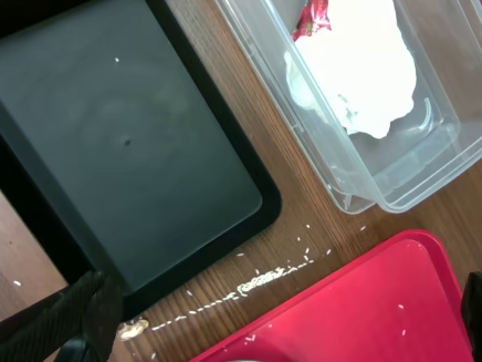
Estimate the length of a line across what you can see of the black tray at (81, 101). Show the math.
True size: about 19.6 cm
Edges: (3, 191), (199, 60)
Apparent size = sqrt((199 - 3)^2 + (191 - 60)^2) = 236 px
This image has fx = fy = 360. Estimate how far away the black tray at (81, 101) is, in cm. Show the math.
Distance = focal length * true size / apparent size = 360 * 19.6 / 236 = 29.9 cm
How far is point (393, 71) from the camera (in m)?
0.369
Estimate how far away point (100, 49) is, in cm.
32.5
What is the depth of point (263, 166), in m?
0.359
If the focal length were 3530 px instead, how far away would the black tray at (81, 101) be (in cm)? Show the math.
Distance = focal length * true size / apparent size = 3530 * 19.6 / 236 = 293.2 cm
